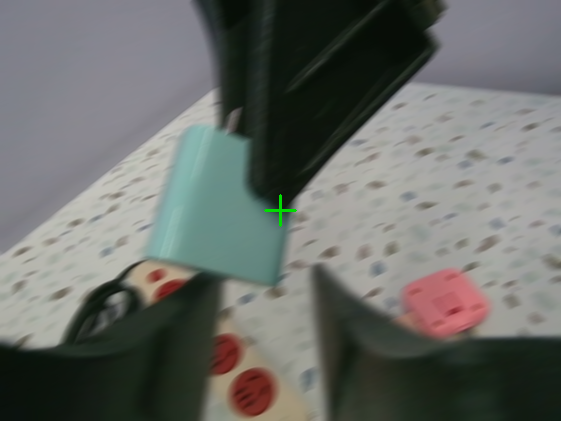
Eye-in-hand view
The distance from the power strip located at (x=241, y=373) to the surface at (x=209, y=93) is 62.1 centimetres.
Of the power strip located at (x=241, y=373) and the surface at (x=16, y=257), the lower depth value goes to the power strip located at (x=241, y=373).
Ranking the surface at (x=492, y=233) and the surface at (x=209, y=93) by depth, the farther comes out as the surface at (x=209, y=93).
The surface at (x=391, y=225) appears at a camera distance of 41.0 centimetres.
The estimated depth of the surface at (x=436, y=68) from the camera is 63.2 centimetres.
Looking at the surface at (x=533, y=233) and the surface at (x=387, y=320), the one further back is the surface at (x=533, y=233).
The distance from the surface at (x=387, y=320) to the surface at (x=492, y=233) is 36.0 centimetres.
